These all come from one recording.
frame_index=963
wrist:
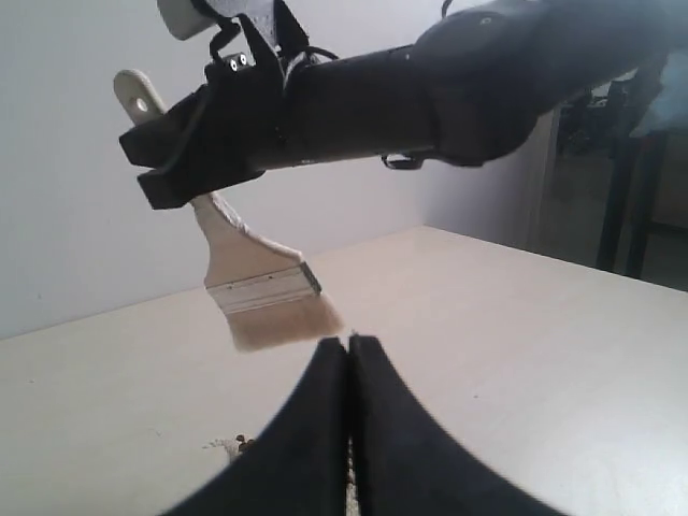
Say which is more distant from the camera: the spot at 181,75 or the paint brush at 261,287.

spot at 181,75

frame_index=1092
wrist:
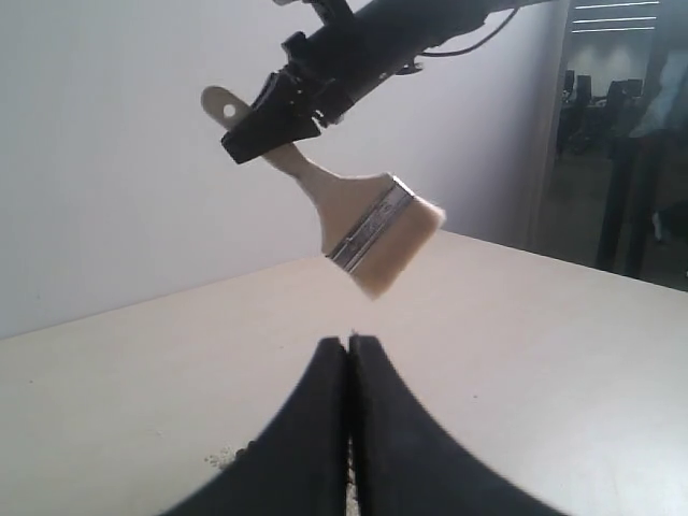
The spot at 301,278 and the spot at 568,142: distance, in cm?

85.7

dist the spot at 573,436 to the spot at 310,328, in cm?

31.7

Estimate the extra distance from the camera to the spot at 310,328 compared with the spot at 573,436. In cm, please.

20.0

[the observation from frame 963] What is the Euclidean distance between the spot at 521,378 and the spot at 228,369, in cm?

30.8

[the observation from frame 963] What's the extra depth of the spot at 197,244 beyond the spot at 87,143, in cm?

13.1

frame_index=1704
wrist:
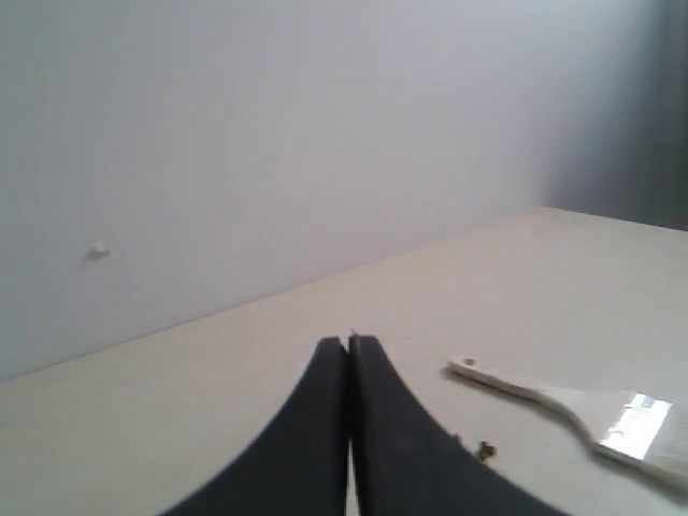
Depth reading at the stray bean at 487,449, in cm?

41.8

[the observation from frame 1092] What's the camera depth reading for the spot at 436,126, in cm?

104.5

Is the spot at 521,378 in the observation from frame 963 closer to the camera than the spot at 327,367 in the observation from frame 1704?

No.

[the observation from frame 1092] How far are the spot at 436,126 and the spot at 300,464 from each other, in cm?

102.3

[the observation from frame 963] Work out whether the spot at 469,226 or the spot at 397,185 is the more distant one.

spot at 469,226

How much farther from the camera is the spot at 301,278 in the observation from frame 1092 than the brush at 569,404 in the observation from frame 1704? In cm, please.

37.7

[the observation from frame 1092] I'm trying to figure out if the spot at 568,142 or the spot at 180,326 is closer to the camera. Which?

spot at 180,326

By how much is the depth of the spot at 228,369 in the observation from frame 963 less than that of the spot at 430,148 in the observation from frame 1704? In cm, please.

29.4

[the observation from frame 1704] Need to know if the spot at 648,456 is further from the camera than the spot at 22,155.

No.

